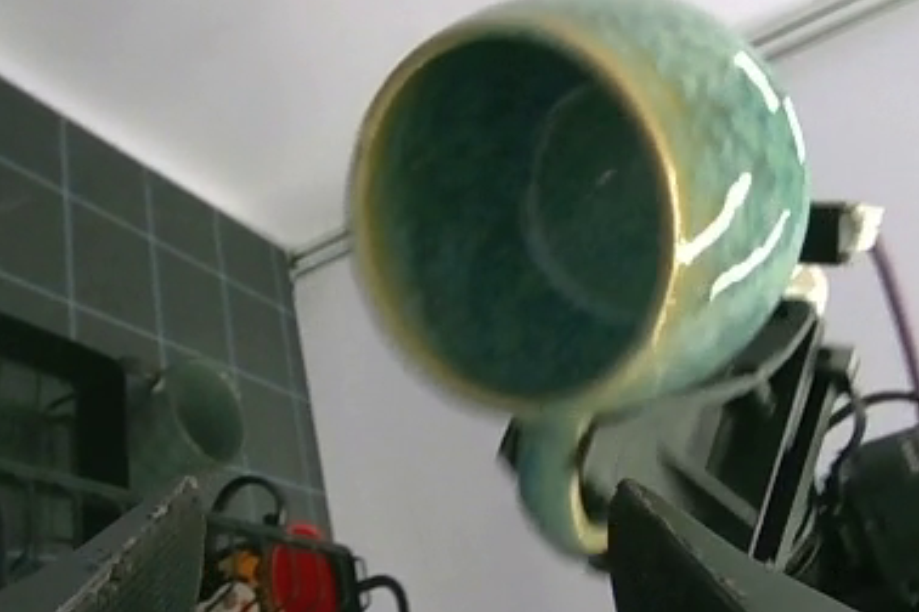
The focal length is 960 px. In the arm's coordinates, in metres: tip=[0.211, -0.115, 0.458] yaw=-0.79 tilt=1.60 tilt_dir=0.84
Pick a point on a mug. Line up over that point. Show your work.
Mug: pixel (577, 183)
Spot straight below the gripper: left of the picture
Error right in the picture ~ 0.050 m
Error up in the picture ~ 0.130 m
Picture right, in the arm's axes = (cos(yaw), sin(yaw)) = (cos(-0.79), sin(-0.79)) = (0.704, -0.710)
Picture up, in the arm's axes = (-sin(yaw), cos(yaw)) = (0.710, 0.704)
Move = error right * picture right + error up * picture up = 0.050 * (0.704, -0.710) + 0.130 * (0.710, 0.704) = (0.128, 0.056) m
Goal = tip + move = (0.211, -0.115) + (0.128, 0.056) = (0.339, -0.059) m
Length of the move = sqrt(0.128**2 + 0.056**2) = 0.140 m
Lined up before the move (within 0.02 m)? 0.140 >= 0.02, so no
